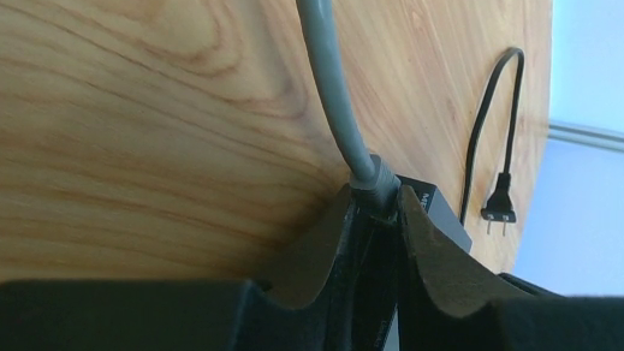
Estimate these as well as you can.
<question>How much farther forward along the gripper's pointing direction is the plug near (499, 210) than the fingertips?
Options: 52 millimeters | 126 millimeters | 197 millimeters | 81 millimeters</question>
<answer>126 millimeters</answer>
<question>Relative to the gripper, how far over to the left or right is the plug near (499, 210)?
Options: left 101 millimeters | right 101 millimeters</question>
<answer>right 101 millimeters</answer>
